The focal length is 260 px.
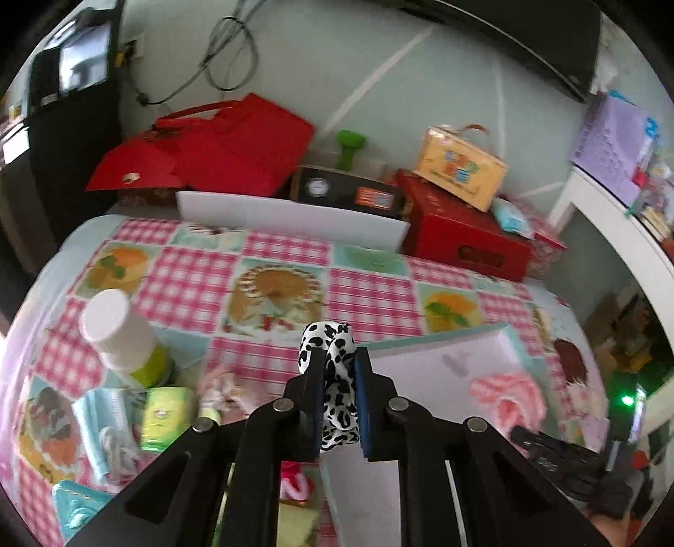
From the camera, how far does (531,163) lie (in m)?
0.561

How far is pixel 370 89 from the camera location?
490 millimetres

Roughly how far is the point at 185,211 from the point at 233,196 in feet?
0.348

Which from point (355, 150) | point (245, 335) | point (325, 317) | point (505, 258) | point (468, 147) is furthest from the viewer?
point (355, 150)

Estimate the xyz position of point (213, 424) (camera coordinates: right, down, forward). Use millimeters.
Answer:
(-36, 39, 62)

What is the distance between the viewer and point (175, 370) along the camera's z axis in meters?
0.221

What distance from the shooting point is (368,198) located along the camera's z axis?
0.408m

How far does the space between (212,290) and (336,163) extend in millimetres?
496

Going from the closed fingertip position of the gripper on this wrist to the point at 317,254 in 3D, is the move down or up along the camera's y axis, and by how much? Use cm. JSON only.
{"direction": "up", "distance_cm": 8.4}

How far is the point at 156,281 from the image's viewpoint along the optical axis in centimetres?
27.9

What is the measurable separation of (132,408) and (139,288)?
15.8cm

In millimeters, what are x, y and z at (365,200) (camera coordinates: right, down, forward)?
(48, -148, 408)

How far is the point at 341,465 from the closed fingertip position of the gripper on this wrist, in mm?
135

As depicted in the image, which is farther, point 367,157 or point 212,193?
point 367,157

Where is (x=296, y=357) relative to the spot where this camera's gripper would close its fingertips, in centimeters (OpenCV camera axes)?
(-4.1, 3.6, 13.3)

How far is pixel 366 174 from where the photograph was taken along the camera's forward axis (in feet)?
2.127

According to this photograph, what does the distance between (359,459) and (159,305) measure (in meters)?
0.278

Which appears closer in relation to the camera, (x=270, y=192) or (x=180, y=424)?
(x=180, y=424)

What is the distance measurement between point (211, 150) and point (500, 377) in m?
0.531

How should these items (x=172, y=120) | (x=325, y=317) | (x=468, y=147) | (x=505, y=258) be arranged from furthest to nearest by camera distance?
(x=505, y=258) → (x=468, y=147) → (x=172, y=120) → (x=325, y=317)

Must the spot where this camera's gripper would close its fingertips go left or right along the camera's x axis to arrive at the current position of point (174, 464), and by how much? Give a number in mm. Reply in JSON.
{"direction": "left", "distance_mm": 41}

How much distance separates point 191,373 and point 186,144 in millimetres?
357

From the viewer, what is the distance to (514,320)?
1.202 feet

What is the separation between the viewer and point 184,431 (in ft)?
0.528

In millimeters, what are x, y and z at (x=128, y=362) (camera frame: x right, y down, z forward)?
(-165, 58, 151)

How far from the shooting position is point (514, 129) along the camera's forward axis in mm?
500
